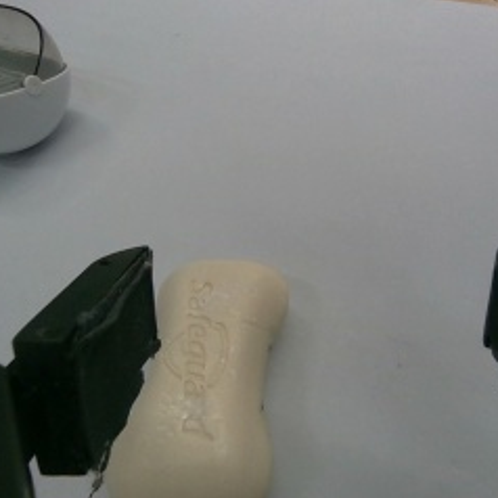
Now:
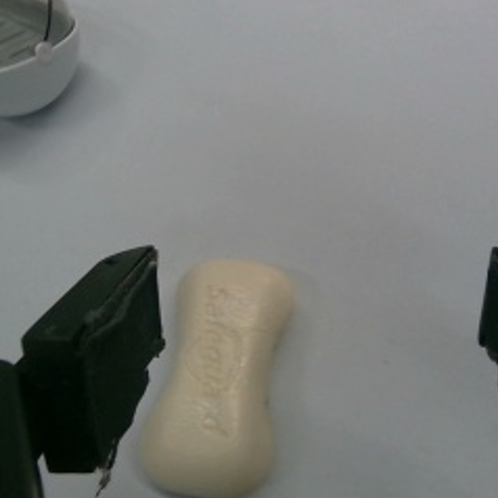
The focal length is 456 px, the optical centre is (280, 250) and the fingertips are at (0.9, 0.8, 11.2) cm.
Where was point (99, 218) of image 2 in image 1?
[81, 240]
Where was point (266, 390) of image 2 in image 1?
[261, 394]
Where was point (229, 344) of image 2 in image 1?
[214, 337]
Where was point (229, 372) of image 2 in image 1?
[215, 367]
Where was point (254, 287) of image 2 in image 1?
[243, 280]
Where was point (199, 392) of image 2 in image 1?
[181, 390]
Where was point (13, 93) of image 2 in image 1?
[1, 125]
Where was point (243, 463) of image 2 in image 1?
[233, 473]
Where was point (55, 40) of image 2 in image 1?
[45, 76]
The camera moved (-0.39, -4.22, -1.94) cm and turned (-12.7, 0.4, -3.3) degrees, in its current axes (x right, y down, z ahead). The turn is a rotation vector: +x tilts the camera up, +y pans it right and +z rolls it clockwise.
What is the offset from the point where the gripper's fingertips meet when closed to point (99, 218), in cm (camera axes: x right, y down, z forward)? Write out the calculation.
Match in image 1: (81, 240)
Lens distortion: small
With the camera's turn undone = (81, 240) rotated by (12.7, -0.4, 3.3) degrees = (74, 124)
Parallax in y = 124 - 218 = -94 px
Pixels from centre = 124 - 250 = -126 px
Depth = (focal length * move down - pixels from centre * move ahead) / parallax = (456 * (-4.22) - (-126) * (-1.94)) / (-94) = (-1924.32 - 244.44) / (-94) = -2168.76 / (-94) = 23.1 cm
Right of the camera = (x - centre x) * depth / focal length = (99 - 280) * 23.1 / 456 = -9.2 cm
Down from the camera = (y - centre y) * depth / focal length = (218 - 250) * 23.1 / 456 = -1.6 cm
Offset = (right, down, depth) - fingertips = (-9.2, -1.6, 23.1) - (0.9, 0.8, 11.2) = (-10.1, -2.4, 11.9) cm
Is that point where the fingertips would close? no
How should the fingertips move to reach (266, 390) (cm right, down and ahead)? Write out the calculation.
Match in image 1: (261, 394)
Lens distortion: small
With the camera's turn undone = (261, 394) rotated by (12.7, -0.4, 3.3) degrees = (254, 287)
Parallax in y = 287 - 390 = -103 px
Pixels from centre = 287 - 250 = 37 px
Depth = (focal length * move down - pixels from centre * move ahead) / parallax = (456 * (-4.22) - 37 * (-1.94)) / (-103) = (-1924.32 - (-71.78)) / (-103) = -1852.54 / (-103) = 18.0 cm
Right of the camera = (x - centre x) * depth / focal length = (266 - 280) * 18.0 / 456 = -0.6 cm
Down from the camera = (y - centre y) * depth / focal length = (390 - 250) * 18.0 / 456 = 5.5 cm
Offset = (right, down, depth) - fingertips = (-0.6, 5.5, 18.0) - (0.9, 0.8, 11.2) = (-1.5, 4.7, 6.8) cm
Is that point where the fingertips would close? no
